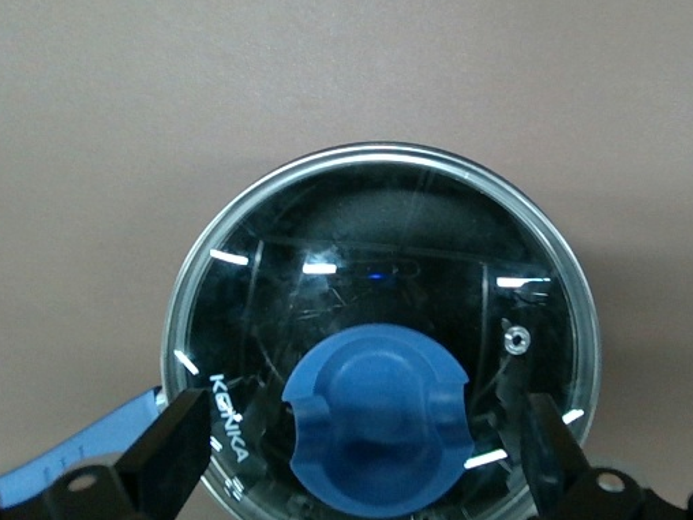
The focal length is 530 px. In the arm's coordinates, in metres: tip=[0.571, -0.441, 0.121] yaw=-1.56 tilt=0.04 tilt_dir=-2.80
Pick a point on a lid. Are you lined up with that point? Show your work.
Lid: pixel (404, 236)
Where the gripper would land: (368, 402)
Offset right in the image ~ 0.013 m
Offset up in the image ~ 0.045 m
Image right, in the arm's axes = (cos(yaw), sin(yaw)) = (cos(-1.56), sin(-1.56)) = (0.011, -1.000)
Image up, in the arm's axes = (-sin(yaw), cos(yaw)) = (1.000, 0.011)
Move = offset right * image right + offset up * image up = 0.013 * (0.011, -1.000) + 0.045 * (1.000, 0.011) = (0.045, -0.013) m
Goal = tip + move = (0.571, -0.441) + (0.045, -0.013) = (0.616, -0.454) m
Length of the move = sqrt(0.045**2 + (-0.013)**2) = 0.047 m
Lined up (within 0.02 m)? 0.047 >= 0.02, so no
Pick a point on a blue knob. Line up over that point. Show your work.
Blue knob: pixel (374, 395)
Where the gripper would land: (368, 402)
Offset right in the image ~ 0.003 m
Offset up in the image ~ 0.004 m
Image right, in the arm's axes = (cos(yaw), sin(yaw)) = (cos(-1.56), sin(-1.56)) = (0.011, -1.000)
Image up, in the arm's axes = (-sin(yaw), cos(yaw)) = (1.000, 0.011)
Move = offset right * image right + offset up * image up = 0.003 * (0.011, -1.000) + 0.004 * (1.000, 0.011) = (0.004, -0.003) m
Goal = tip + move = (0.571, -0.441) + (0.004, -0.003) = (0.575, -0.444) m
Length of the move = sqrt(0.004**2 + (-0.003)**2) = 0.005 m
Already lined up (within 0.02 m)? 0.005 < 0.02, so yes
